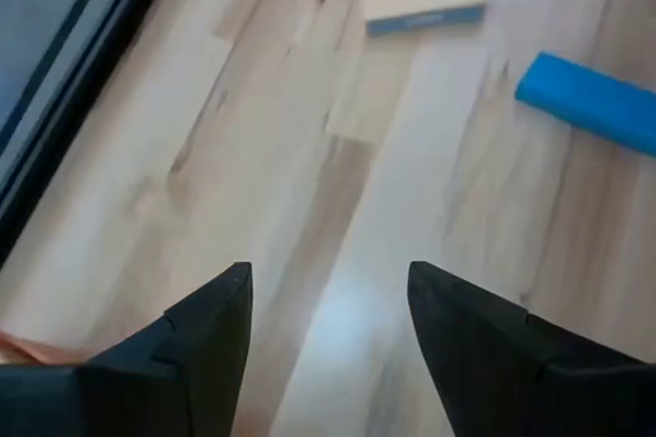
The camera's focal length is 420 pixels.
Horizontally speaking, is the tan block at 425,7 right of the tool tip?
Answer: yes
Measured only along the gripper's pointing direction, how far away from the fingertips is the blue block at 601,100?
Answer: 12.3 centimeters
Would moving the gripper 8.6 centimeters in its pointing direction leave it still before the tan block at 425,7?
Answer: yes
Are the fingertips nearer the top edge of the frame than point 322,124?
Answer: no
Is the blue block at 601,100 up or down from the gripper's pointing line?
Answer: up
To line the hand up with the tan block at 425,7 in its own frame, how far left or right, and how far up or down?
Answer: right by 7.5 centimeters, then up by 8.8 centimeters
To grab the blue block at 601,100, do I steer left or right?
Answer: right
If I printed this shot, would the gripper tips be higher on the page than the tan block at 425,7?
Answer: no
